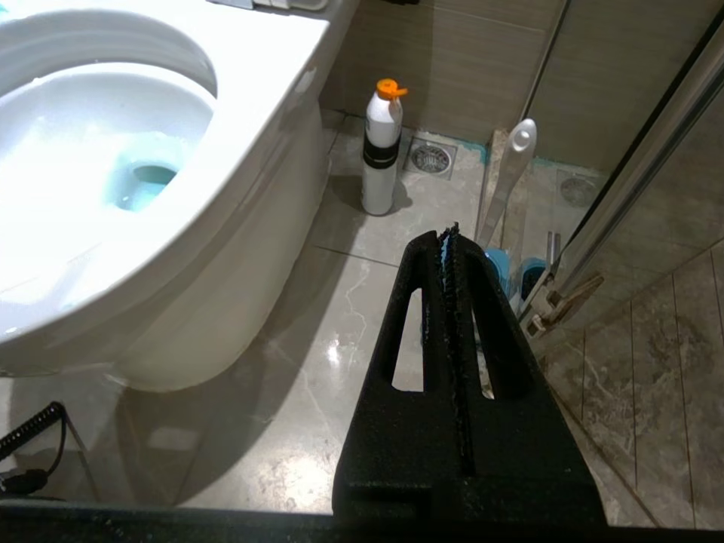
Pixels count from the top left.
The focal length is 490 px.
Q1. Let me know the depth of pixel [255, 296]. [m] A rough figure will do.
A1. Approximately 0.73 m.

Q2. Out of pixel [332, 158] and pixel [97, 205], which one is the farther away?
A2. Looks like pixel [332, 158].

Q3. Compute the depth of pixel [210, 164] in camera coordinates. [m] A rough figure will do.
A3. Close to 0.45 m.

